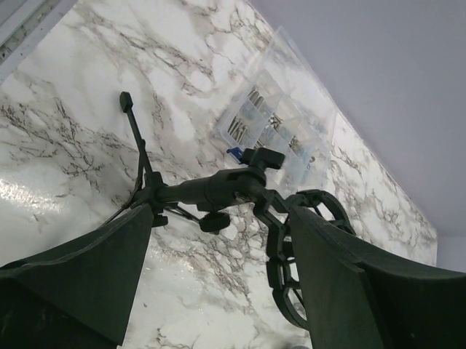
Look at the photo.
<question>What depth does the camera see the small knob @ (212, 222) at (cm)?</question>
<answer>about 18.9 centimeters</answer>
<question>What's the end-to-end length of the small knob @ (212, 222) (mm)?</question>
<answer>about 21 millimeters</answer>
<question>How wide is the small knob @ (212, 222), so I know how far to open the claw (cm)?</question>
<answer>about 1.4 centimeters</answer>
